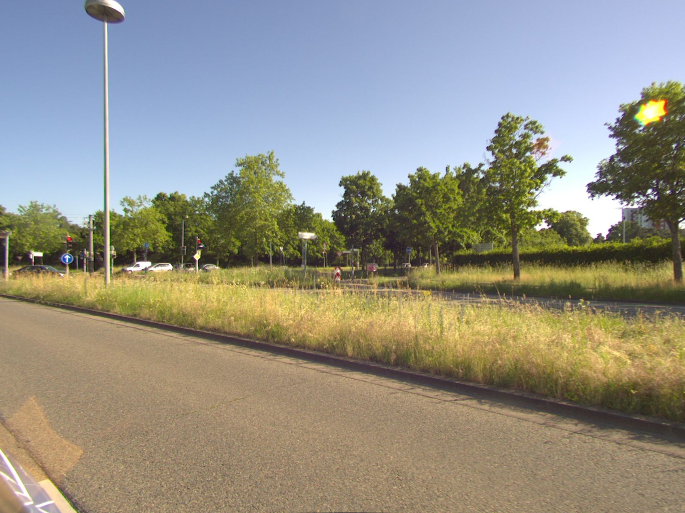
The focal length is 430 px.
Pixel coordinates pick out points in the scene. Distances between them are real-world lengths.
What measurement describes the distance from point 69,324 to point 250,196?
116 ft

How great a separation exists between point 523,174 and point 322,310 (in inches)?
832

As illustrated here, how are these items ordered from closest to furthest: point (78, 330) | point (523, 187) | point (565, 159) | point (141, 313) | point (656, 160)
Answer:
point (78, 330), point (141, 313), point (656, 160), point (523, 187), point (565, 159)

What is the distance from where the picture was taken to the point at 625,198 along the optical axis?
953 inches

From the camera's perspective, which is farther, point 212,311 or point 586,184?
point 586,184

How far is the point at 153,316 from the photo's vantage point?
10.8 meters

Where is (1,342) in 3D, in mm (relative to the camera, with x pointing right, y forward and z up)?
(-6339, 8053, -1553)

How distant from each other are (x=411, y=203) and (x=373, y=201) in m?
16.0

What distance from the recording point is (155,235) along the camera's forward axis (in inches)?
2667

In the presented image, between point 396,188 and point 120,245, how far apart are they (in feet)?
162

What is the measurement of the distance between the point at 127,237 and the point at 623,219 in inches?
2611

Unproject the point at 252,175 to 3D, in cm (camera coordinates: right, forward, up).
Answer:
(-944, 4512, 829)

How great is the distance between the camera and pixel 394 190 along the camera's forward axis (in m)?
37.1

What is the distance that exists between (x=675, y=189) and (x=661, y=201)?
1.38 m

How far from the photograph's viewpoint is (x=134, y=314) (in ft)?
37.1

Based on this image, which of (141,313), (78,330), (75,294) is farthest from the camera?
(75,294)

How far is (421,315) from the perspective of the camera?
747cm

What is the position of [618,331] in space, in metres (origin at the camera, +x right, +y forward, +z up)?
(4.17, 6.38, -1.11)

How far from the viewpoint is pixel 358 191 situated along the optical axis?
51.7 metres

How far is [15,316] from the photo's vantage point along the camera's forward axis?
40.1ft

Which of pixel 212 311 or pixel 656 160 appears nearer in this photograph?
pixel 212 311

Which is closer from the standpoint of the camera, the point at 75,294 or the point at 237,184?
the point at 75,294

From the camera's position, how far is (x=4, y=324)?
34.7 ft
